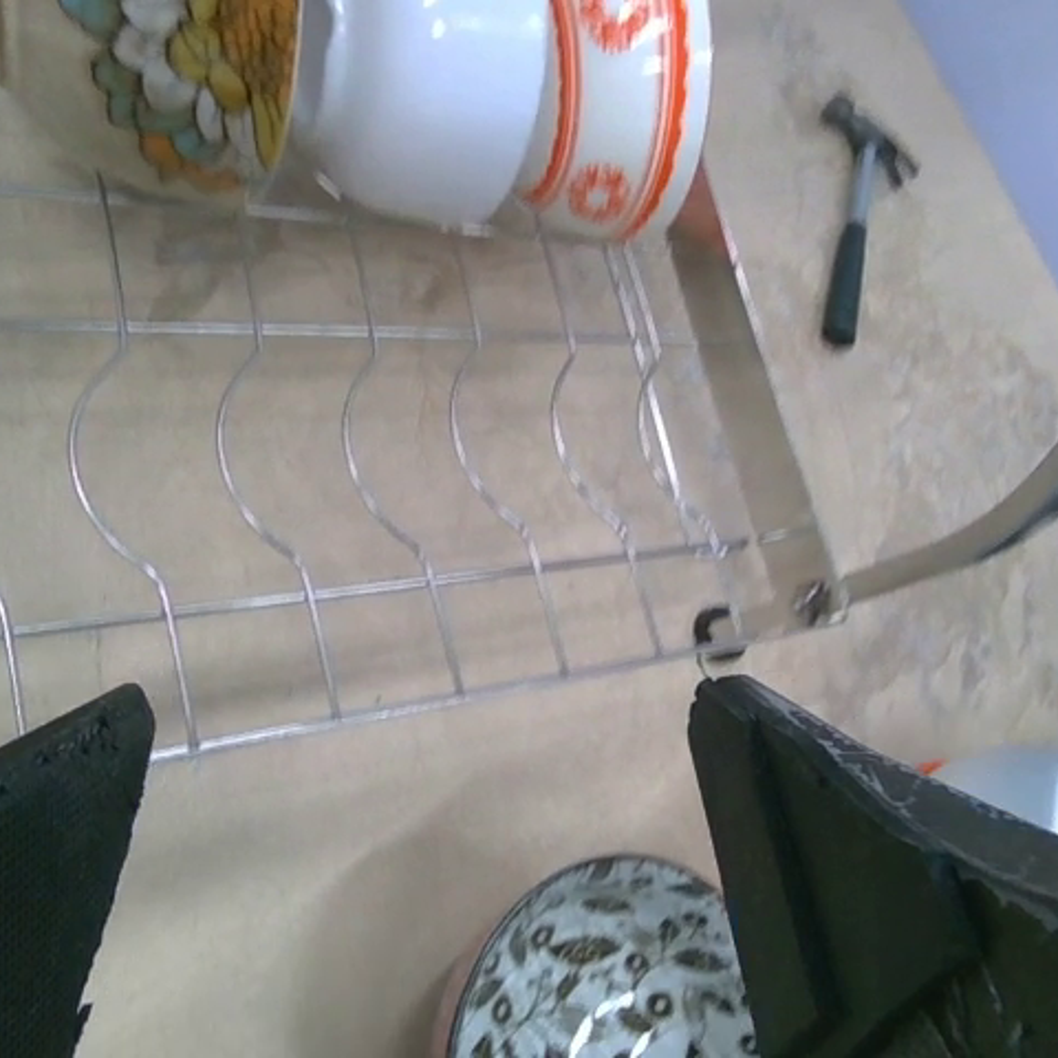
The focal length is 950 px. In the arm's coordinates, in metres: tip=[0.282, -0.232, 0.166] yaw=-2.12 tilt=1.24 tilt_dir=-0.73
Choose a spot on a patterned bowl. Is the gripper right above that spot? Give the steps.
Patterned bowl: at (598, 970)
Going straight down, the gripper lands at: (216, 791)
Gap right in the picture ≈ 0.093 m
Gap up in the picture ≈ -0.047 m
Picture right, in the arm's axes = (cos(yaw), sin(yaw)) = (cos(-2.12), sin(-2.12)) = (-0.522, -0.853)
Picture up, in the arm's axes = (-sin(yaw), cos(yaw)) = (0.853, -0.522)
Move = gap right · picture right + gap up · picture up = 0.093 · (-0.522, -0.853) + (-0.047) · (0.853, -0.522) = (-0.089, -0.055) m
Goal = tip + move = (0.282, -0.232) + (-0.089, -0.055) = (0.193, -0.287) m
Length of the move = √((-0.089)² + (-0.055)²) = 0.105 m
Lined up (within 0.02 m)? 0.105 ≥ 0.02, so no
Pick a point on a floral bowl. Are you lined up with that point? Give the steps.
Floral bowl: at (190, 56)
Going straight down, the gripper lands at: (216, 791)
Gap right in the picture ≈ -0.047 m
Gap up in the picture ≈ 0.149 m
Picture right, in the arm's axes = (cos(yaw), sin(yaw)) = (cos(-2.12), sin(-2.12)) = (-0.522, -0.853)
Picture up, in the arm's axes = (-sin(yaw), cos(yaw)) = (0.853, -0.522)
Move = gap right · picture right + gap up · picture up = -0.047 · (-0.522, -0.853) + 0.149 · (0.853, -0.522) = (0.152, -0.038) m
Goal = tip + move = (0.282, -0.232) + (0.152, -0.038) = (0.434, -0.270) m
Length of the move = √(0.152² + (-0.038)²) = 0.157 m
Lined up (within 0.02 m)? 0.157 ≥ 0.02, so no
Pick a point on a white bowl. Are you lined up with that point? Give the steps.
White bowl: at (444, 100)
Going straight down, the gripper lands at: (216, 791)
Gap right in the picture ≈ 0.018 m
Gap up in the picture ≈ 0.172 m
Picture right, in the arm's axes = (cos(yaw), sin(yaw)) = (cos(-2.12), sin(-2.12)) = (-0.522, -0.853)
Picture up, in the arm's axes = (-sin(yaw), cos(yaw)) = (0.853, -0.522)
Move = gap right · picture right + gap up · picture up = 0.018 · (-0.522, -0.853) + 0.172 · (0.853, -0.522) = (0.137, -0.105) m
Goal = tip + move = (0.282, -0.232) + (0.137, -0.105) = (0.419, -0.337) m
Length of the move = √(0.137² + (-0.105)²) = 0.173 m
Lined up (within 0.02 m)? 0.173 ≥ 0.02, so no
